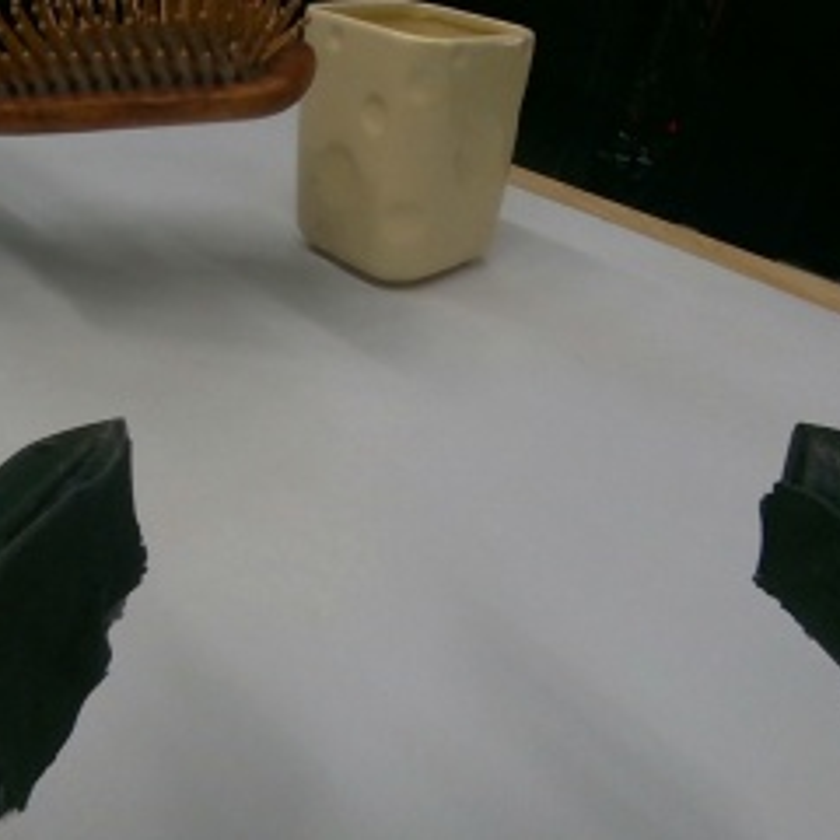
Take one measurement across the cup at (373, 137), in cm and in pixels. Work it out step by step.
Real size: about 9.9 cm
Endpoints: (298, 125), (509, 160)
Size in the image = sqrt((509 - 298)^2 + (160 - 125)^2) = 214 px
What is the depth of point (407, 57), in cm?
29.9
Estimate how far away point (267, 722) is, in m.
0.18
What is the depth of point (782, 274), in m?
0.47
